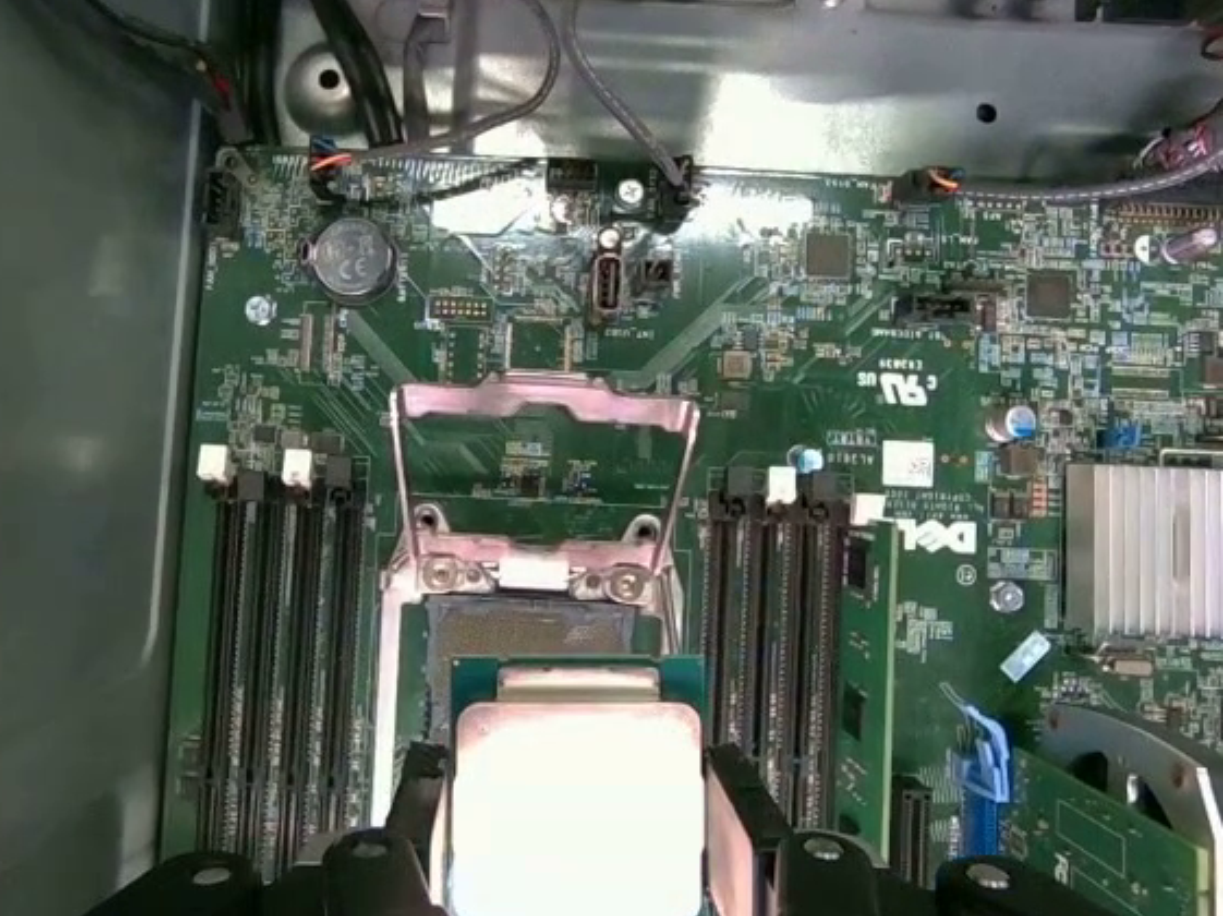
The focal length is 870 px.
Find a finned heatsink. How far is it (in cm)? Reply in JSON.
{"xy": [1147, 544], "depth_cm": 20.3}
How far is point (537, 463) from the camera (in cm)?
22.1
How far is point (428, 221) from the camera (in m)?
0.225
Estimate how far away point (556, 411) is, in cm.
22.1
